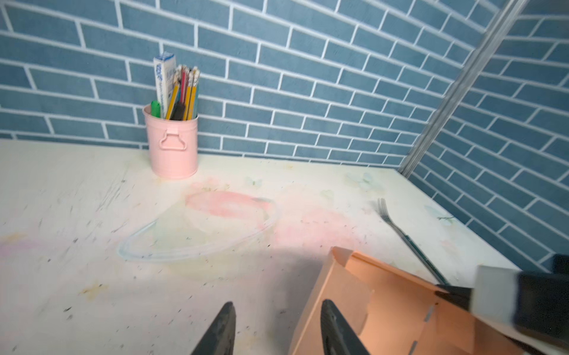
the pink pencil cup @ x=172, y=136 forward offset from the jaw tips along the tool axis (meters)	0.322
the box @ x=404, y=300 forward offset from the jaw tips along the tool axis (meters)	0.096
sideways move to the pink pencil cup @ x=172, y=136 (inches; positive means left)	+7.5
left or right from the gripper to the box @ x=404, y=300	right
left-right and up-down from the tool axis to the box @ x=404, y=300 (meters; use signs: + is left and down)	(-0.154, +0.124)
